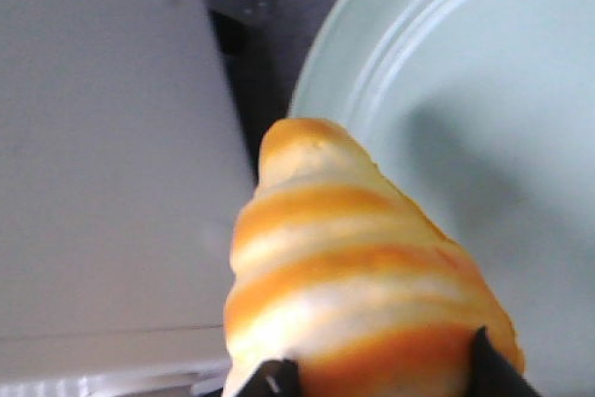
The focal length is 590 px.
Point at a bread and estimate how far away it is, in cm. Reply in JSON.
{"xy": [354, 289], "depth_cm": 10.9}
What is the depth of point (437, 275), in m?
0.115
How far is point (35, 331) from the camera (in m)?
0.164
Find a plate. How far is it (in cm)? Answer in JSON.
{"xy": [565, 111], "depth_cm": 19.4}
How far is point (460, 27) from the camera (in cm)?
21.7
